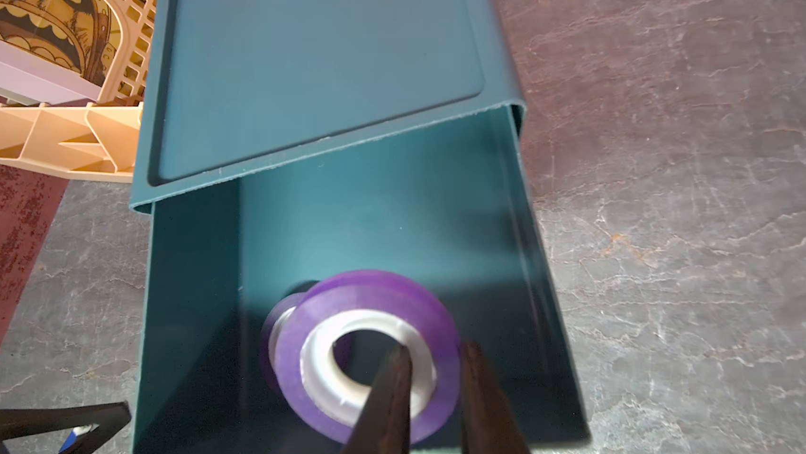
(1) After going 8 cm forward, am I still short of the bottom drawer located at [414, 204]?
a. No
b. Yes
Solution: b
(2) need to line the fingers up with the bottom drawer, which way, left or right?
a. left
b. right
Solution: a
